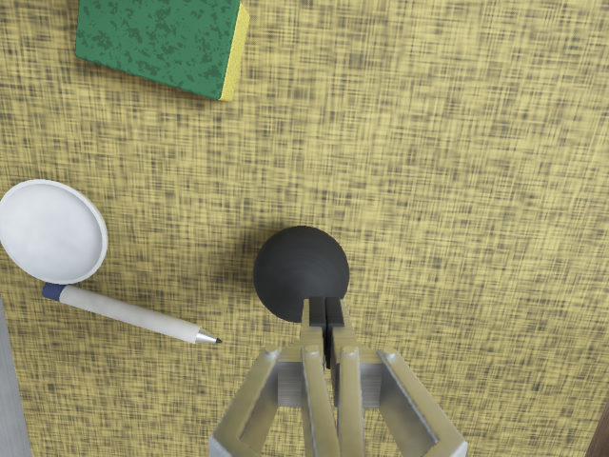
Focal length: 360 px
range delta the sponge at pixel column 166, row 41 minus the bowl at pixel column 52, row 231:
-0.072 m
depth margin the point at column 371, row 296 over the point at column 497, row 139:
0.039 m
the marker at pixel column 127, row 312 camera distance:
0.284 m
